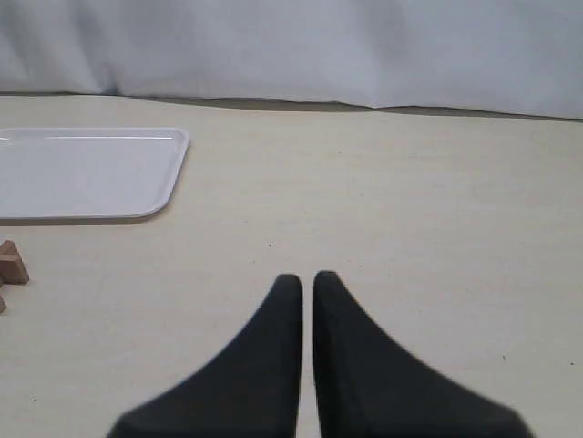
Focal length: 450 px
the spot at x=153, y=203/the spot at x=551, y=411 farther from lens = spot at x=153, y=203
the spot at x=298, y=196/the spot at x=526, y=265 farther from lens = spot at x=298, y=196
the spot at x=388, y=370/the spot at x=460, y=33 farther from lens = spot at x=460, y=33
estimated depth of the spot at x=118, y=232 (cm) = 43
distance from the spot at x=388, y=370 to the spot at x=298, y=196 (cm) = 42
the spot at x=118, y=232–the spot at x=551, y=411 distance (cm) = 38
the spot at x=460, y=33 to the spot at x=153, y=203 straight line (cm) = 43
